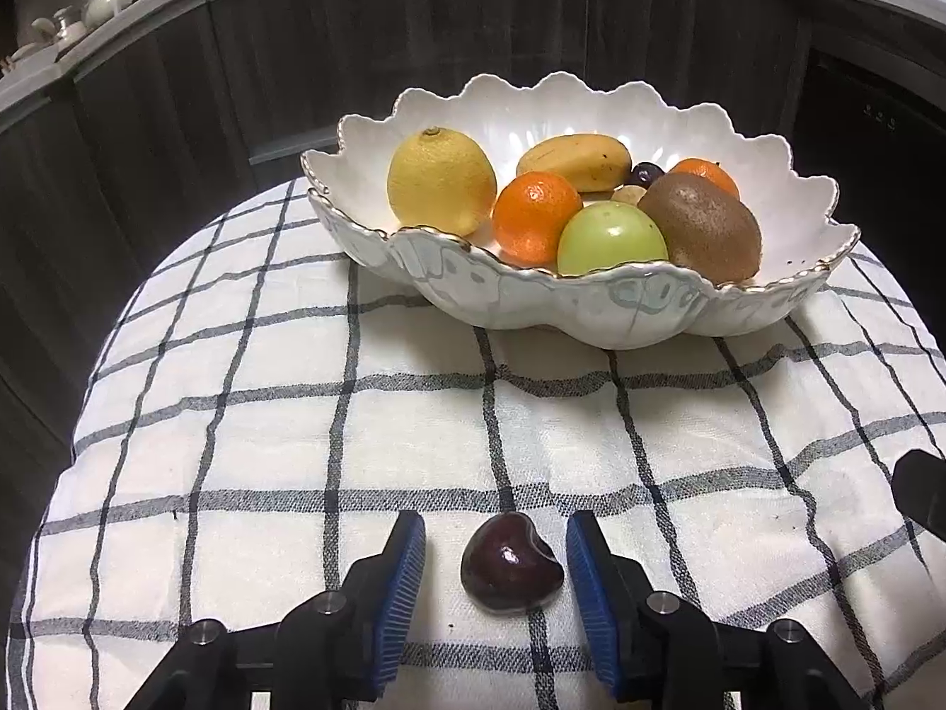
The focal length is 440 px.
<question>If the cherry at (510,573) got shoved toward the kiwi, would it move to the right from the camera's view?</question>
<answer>yes</answer>
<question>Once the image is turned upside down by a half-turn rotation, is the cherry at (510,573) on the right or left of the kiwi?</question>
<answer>right</answer>
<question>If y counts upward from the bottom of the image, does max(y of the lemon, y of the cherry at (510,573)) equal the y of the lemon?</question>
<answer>yes</answer>
